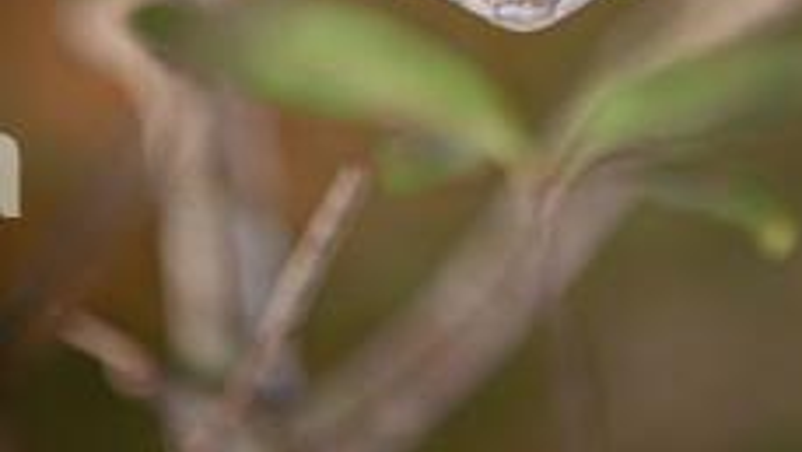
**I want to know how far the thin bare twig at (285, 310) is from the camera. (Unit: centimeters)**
The thin bare twig at (285, 310) sits about 58.6 cm away.

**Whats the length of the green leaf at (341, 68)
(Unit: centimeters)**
Somewhere around 6.6 cm.

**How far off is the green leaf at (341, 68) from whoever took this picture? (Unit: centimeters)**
About 58.6 cm from the camera.

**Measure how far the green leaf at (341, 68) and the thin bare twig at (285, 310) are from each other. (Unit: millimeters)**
Straight line: 41 mm.

